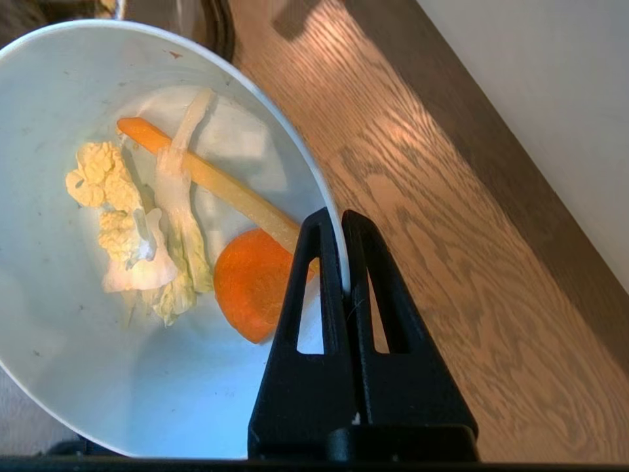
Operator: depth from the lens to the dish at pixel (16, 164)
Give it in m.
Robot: 0.135 m
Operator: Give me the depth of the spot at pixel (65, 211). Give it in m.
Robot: 0.154 m
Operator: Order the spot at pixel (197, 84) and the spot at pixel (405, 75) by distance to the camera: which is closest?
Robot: The spot at pixel (197, 84)
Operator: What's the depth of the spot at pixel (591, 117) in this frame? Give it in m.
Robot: 0.306 m
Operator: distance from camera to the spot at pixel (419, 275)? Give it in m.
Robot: 0.674 m
